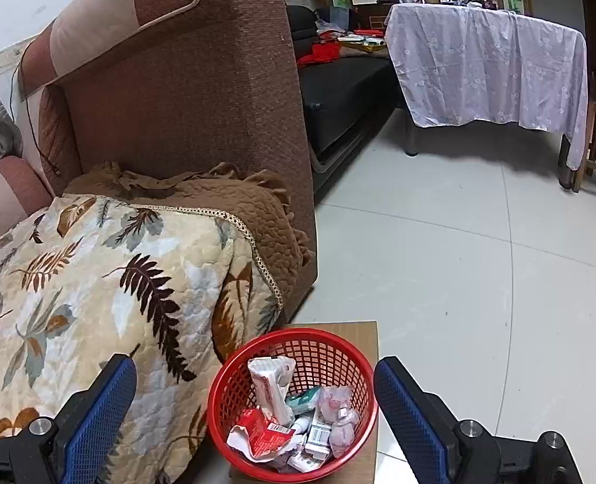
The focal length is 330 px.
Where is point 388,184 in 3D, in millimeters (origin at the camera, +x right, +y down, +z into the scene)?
(390, -246, 1357)

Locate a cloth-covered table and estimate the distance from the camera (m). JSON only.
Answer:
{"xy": [485, 57], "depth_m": 1.091}

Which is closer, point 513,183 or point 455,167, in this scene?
point 513,183

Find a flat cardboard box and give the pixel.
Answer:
(349,332)

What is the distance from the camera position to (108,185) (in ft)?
2.355

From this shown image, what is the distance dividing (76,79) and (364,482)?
1103mm

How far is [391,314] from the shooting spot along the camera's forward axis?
0.822 metres

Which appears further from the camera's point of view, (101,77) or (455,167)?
(455,167)

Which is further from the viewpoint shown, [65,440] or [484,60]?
[484,60]

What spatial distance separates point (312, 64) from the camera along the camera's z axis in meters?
1.775

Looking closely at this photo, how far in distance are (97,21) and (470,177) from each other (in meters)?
1.479

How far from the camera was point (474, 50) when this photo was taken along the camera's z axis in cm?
109.7

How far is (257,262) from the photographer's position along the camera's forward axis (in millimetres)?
518

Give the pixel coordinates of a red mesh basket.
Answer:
[292,334]

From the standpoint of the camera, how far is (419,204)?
47.80 inches

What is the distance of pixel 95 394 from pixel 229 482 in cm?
60.9

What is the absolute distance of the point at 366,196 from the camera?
1.305m

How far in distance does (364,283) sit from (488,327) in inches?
14.77

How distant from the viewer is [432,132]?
1.785 meters

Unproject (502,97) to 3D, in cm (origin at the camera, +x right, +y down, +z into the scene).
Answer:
(93.3, -65.6, 116.5)
